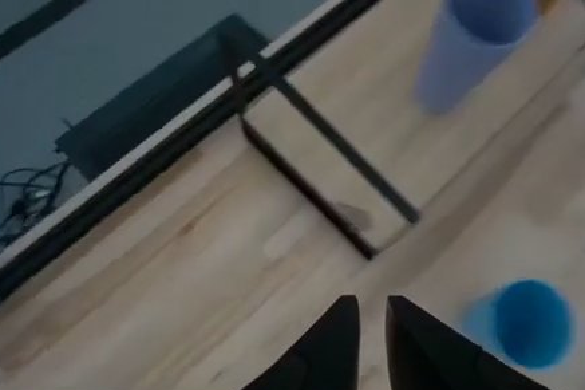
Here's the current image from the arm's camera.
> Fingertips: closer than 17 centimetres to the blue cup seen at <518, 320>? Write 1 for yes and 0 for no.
0
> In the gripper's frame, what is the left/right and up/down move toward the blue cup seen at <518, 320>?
right: 17.3 centimetres, then down: 16.4 centimetres
